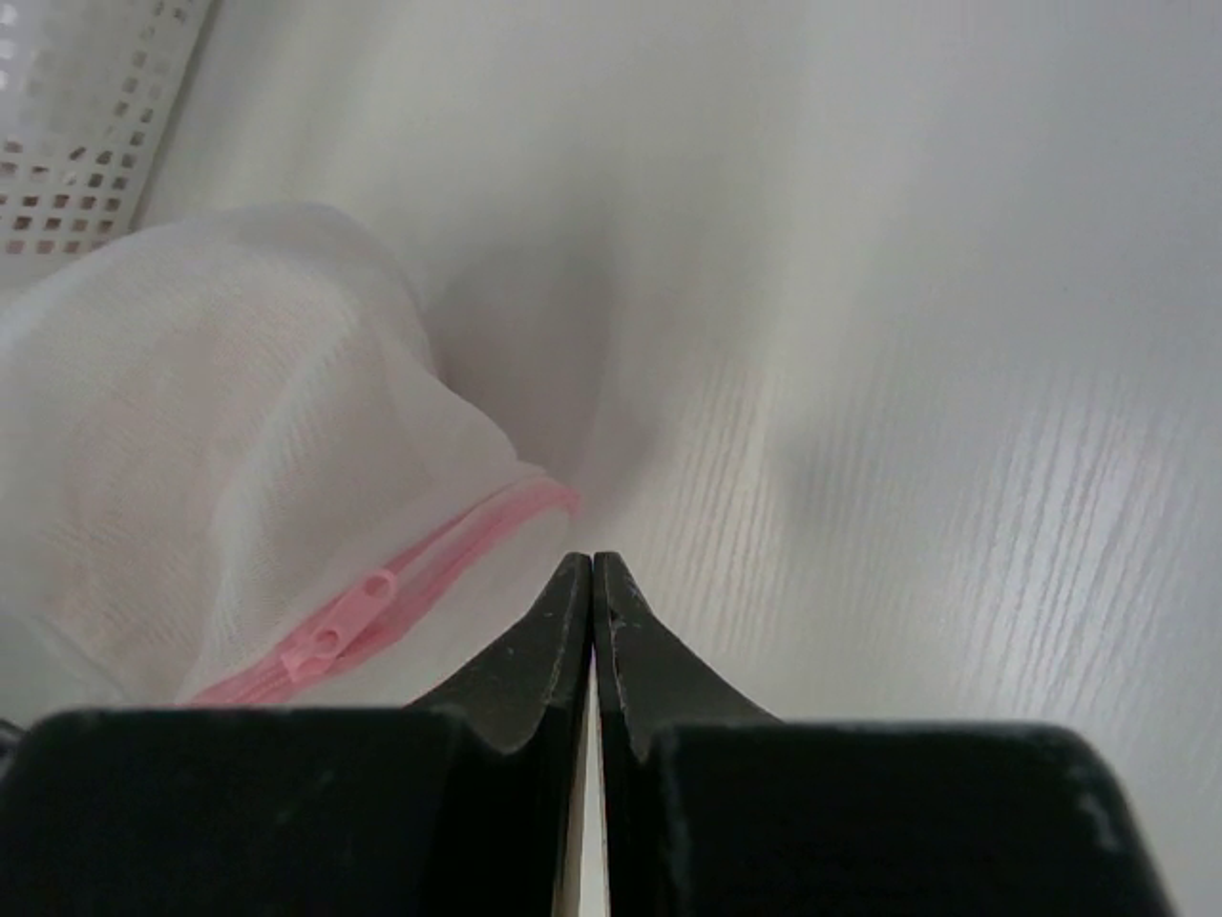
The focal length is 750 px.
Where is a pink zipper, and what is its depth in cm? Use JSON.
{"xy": [363, 621], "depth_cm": 15.5}
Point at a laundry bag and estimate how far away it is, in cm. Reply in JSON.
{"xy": [249, 482], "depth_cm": 17.1}
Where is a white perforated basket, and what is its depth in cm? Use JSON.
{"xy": [90, 67], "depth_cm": 27.6}
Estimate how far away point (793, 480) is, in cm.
26.0
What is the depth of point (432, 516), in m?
0.179
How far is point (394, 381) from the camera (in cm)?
17.6
